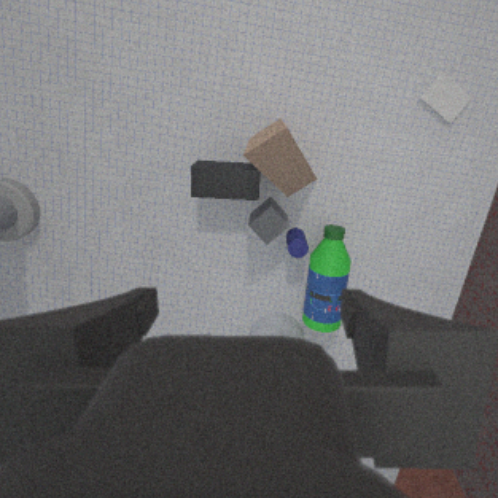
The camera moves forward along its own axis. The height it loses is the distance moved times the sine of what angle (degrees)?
67

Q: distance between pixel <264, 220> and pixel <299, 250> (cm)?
6.7

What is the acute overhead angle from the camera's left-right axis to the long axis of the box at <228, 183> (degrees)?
2

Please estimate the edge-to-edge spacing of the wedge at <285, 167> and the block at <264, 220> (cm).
1.7

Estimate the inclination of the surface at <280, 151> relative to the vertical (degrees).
32

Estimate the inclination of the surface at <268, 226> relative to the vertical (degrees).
90

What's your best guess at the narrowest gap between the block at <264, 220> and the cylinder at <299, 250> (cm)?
2.0

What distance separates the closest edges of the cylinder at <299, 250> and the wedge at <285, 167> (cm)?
4.8

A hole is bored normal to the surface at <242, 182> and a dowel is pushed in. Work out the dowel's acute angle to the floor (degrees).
90

